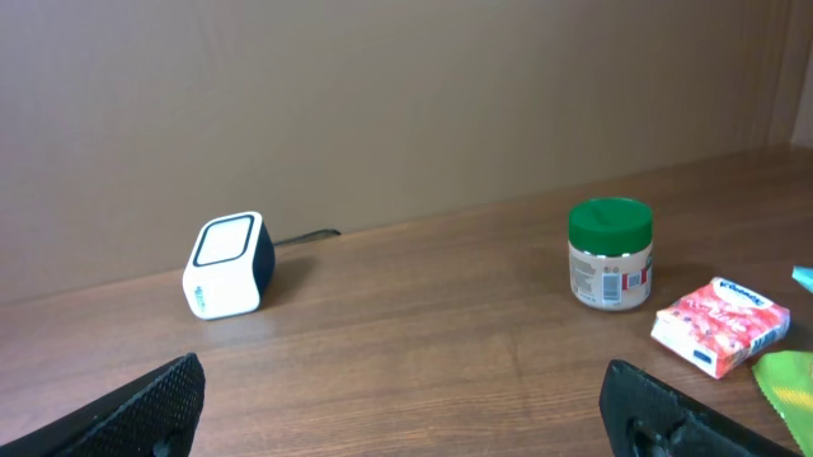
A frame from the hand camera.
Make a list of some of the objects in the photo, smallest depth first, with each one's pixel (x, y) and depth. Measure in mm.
- pink packet: [723, 323], 290 mm
- light blue plastic object: [804, 276], 309 mm
- jar with green lid: [610, 239], 329 mm
- white and blue cube: [230, 265], 480 mm

